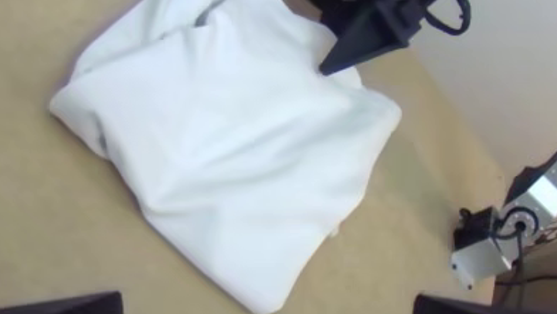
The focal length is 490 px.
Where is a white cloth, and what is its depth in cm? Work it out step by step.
Pixel: (240, 137)
Edge pixels: (121, 20), (340, 220)
Apparent span = sqrt((340 - 121)^2 + (220 - 20)^2) = 297 px
Real span ≈ 24.2 cm
Depth = focal length * real span / apparent span = 490 * 24.2 / 297 = 39.9 cm
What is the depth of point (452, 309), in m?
0.091
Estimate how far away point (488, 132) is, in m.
1.921
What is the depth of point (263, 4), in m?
0.462
